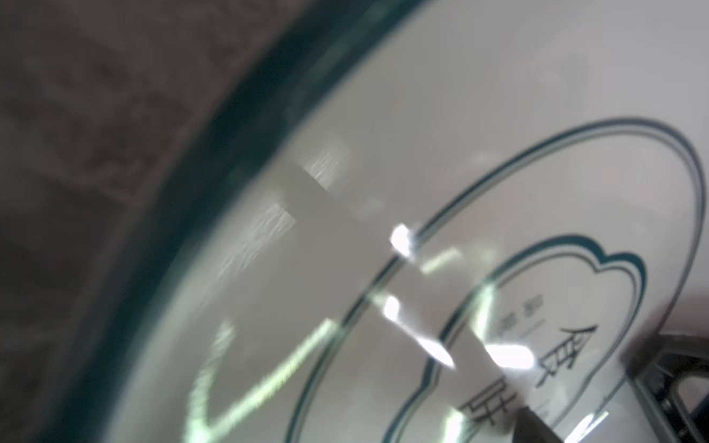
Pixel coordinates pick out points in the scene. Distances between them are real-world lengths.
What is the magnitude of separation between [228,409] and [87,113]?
4.6cm

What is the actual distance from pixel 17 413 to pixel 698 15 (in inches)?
4.41

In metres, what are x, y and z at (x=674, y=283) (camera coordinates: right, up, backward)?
(0.090, -0.016, -0.095)

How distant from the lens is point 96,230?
0.129 ft

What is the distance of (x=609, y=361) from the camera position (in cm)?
10.1

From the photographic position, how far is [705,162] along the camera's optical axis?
0.244ft

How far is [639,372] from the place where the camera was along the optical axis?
0.105 meters

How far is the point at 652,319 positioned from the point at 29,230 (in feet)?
0.449

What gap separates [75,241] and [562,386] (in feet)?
0.365

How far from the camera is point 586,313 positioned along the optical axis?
0.282 feet

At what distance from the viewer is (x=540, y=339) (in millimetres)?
83

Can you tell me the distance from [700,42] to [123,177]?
0.290ft

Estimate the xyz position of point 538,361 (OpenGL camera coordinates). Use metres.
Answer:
(0.046, -0.033, -0.086)

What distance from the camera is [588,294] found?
83 mm

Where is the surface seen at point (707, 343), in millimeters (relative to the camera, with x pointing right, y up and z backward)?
(102, -33, -97)

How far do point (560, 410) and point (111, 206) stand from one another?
0.389 feet

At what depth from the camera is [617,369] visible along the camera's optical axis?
4.15 inches

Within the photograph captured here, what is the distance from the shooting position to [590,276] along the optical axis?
3.18 inches
